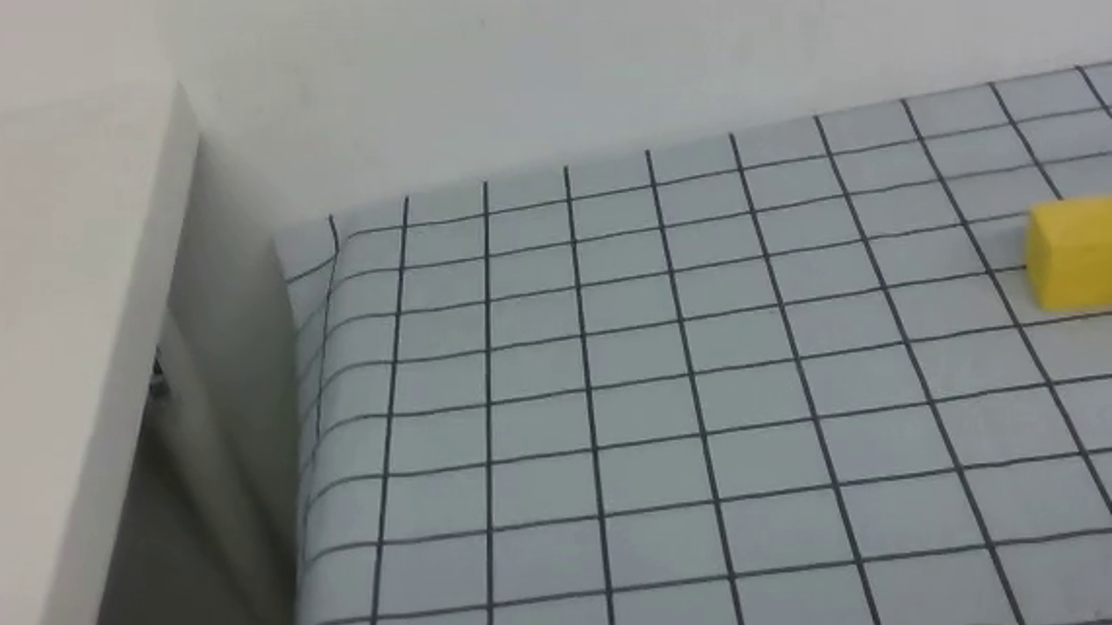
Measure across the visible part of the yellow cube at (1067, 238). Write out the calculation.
True size ≈ 5.2 cm
Opposite edges: (1067, 199), (1067, 312)
Size in the image = 312 − 199 = 113 px
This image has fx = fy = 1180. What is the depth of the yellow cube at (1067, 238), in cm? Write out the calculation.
Distance from the camera = focal length × true size ÷ size in the image = 1180 × 5.2 ÷ 113 = 54.3 cm
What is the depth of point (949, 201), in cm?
63.4
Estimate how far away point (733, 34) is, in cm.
67.9
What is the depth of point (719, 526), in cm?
49.9
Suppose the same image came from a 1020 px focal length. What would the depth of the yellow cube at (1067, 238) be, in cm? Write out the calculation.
Distance from the camera = focal length × true size ÷ size in the image = 1020 × 5.2 ÷ 113 = 46.9 cm
